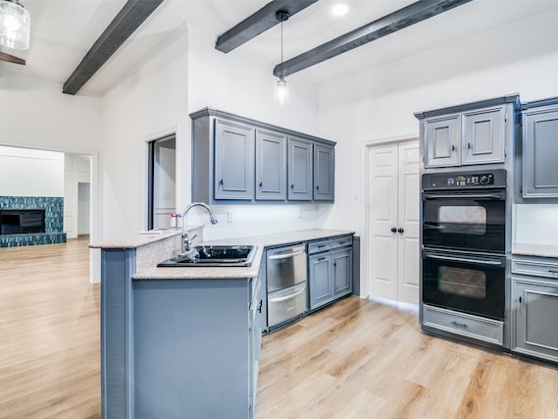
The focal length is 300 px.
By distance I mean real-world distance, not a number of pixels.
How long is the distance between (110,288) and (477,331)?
9.84ft

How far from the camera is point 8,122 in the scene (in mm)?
4441

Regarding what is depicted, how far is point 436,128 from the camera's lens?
293cm

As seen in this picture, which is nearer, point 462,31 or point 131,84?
point 462,31

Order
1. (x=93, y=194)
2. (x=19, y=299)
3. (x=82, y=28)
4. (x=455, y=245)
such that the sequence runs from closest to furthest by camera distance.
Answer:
(x=455, y=245), (x=82, y=28), (x=19, y=299), (x=93, y=194)

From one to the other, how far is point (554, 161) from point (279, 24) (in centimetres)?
285

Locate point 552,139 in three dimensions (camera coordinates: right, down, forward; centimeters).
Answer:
(237, -60, 255)

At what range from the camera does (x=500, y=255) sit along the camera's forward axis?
2.58m

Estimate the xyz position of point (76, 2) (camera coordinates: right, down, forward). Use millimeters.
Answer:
(-1912, -1954, 2954)

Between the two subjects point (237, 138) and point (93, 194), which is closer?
point (237, 138)

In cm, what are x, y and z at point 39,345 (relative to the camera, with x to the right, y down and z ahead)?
(-220, 126, 290)

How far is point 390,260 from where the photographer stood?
4.02 m

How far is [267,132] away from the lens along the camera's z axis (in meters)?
3.48

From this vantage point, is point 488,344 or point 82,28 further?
point 82,28

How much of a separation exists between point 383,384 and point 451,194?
5.81 ft

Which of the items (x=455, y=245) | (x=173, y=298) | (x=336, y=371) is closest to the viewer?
(x=173, y=298)

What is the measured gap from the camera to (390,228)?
4.02m

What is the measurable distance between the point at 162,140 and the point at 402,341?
11.6 ft

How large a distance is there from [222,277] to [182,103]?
2.27 m

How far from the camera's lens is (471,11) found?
2895mm

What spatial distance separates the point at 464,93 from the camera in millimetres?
3375

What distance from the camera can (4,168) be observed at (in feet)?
28.8

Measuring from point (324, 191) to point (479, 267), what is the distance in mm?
2149
